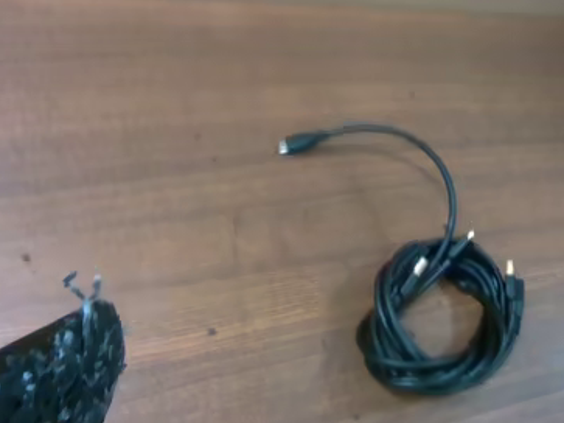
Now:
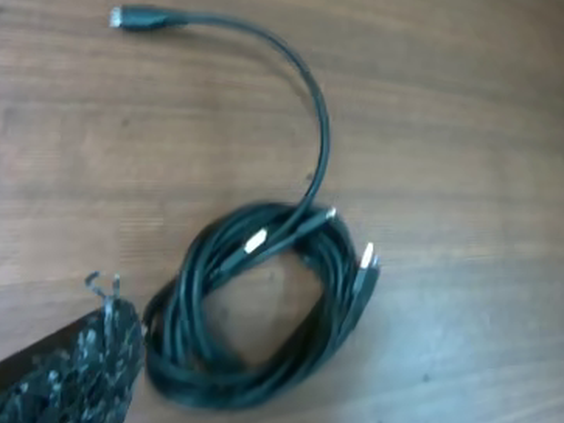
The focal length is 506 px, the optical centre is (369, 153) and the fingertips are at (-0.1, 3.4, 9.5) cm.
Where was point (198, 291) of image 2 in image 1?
[391, 305]
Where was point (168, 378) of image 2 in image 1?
[388, 367]
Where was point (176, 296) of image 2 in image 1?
[375, 317]
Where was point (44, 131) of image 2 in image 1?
[259, 227]
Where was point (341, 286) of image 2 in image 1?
[496, 296]
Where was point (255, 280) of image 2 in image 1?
[427, 308]
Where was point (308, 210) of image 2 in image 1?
[452, 240]
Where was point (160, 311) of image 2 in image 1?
[368, 329]
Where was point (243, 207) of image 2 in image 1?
[402, 248]
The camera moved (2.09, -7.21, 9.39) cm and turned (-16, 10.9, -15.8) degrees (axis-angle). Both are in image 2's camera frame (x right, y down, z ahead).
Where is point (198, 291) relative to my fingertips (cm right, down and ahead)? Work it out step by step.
Same point in image 1: (391, 305)
Lens distortion: small
Corrected for the turn = (391, 305) rotated by (16, -10.9, 15.8) degrees = (274, 149)
Disparity in y = 149 - 291 = -142 px
Pixels from centre = 149 - 153 = -4 px
Depth = (focal length · move down - pixels from centre · move ahead) / disparity = (506 · (-7.21) - (-4) · 9.39) / (-142) = (-3648.26 - (-37.56)) / (-142) = -3610.7 / (-142) = 25.4 cm
Right of the camera = (x - centre x) · depth / focal length = (198 - 369) · 25.4 / 506 = -8.6 cm
Down from the camera = (y - centre y) · depth / focal length = (291 - 153) · 25.4 / 506 = 6.9 cm
From the fingertips = (right, down, depth) - fingertips = (-8.6, 6.9, 25.4) - (-0.1, 3.4, 9.5) = (-8.5, 3.5, 15.9) cm
If I closed now, would that point be between the fingertips? no
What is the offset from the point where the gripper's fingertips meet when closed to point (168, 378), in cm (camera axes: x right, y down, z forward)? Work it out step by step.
Same point in image 1: (388, 367)
Lens distortion: small
Corrected for the turn = (388, 367) rotated by (16, -10.9, 15.8) degrees = (256, 203)
Disparity in y = 203 - 378 = -175 px
Pixels from centre = 203 - 153 = 50 px
Depth = (focal length · move down - pixels from centre · move ahead) / disparity = (506 · (-7.21) - 50 · 9.39) / (-175) = (-3648.26 - 469.5) / (-175) = -4117.76 / (-175) = 23.5 cm
Right of the camera ≈ -9.4 cm
Down from the camera ≈ 10.6 cm
From the fingertips = (right, down, depth) - fingertips = (-9.4, 10.6, 23.5) - (-0.1, 3.4, 9.5) = (-9.3, 7.2, 14.0) cm
If I closed now, would that point be between the fingertips? no
